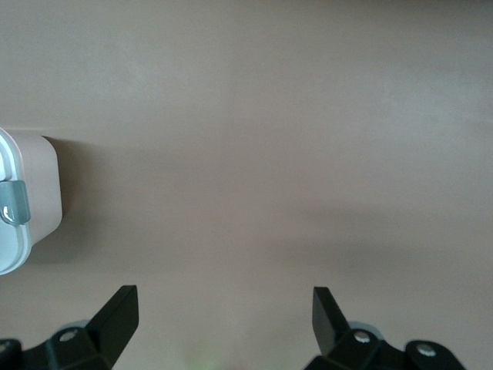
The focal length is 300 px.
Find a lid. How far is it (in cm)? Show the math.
Pixel: (14, 204)
Endpoints: (15, 144), (15, 268)
Apparent size = 268 - 144 = 124 px
Real size ~ 18.9 cm
Depth = focal length * real size / apparent size = 300 * 18.9 / 124 = 45.7 cm
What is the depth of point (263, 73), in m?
0.548
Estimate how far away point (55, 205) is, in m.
0.550
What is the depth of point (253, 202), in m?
0.595
